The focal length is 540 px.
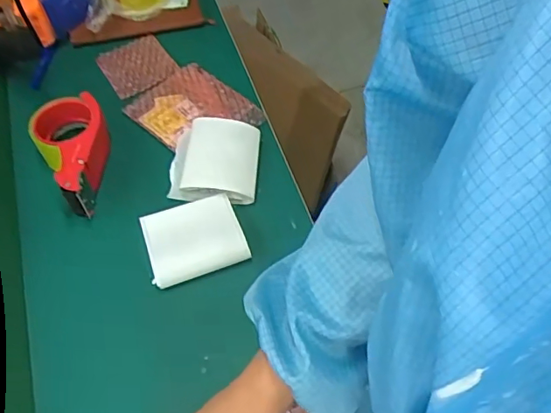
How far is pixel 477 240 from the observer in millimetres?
214

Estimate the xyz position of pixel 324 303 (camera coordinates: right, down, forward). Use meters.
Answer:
(0.035, 0.069, 0.386)

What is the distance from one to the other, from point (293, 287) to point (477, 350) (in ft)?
0.58

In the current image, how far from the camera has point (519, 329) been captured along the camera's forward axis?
21.2cm

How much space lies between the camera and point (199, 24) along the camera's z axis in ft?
3.02

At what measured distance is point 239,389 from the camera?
0.40 m

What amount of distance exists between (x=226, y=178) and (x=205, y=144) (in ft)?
0.21

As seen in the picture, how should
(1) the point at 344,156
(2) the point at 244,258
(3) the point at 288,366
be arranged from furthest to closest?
1. (1) the point at 344,156
2. (2) the point at 244,258
3. (3) the point at 288,366

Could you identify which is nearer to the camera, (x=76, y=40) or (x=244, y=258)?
(x=244, y=258)

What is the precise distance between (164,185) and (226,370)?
10.18 inches

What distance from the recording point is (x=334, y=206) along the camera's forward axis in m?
0.43

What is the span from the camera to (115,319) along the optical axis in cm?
60.2

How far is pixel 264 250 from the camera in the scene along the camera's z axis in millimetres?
658

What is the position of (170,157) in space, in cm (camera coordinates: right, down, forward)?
(-14.5, -6.7, 74.5)

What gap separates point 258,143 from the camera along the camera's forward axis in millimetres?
735

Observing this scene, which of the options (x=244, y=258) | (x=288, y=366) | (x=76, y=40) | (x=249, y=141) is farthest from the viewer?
(x=76, y=40)

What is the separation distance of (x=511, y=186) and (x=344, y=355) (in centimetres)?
22.5

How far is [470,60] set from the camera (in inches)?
10.12

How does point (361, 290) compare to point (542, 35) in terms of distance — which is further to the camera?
point (361, 290)

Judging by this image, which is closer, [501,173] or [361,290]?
[501,173]

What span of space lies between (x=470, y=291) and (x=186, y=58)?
2.694ft

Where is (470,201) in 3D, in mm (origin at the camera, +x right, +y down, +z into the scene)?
(77, -2, 213)

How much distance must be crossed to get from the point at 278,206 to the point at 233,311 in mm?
156
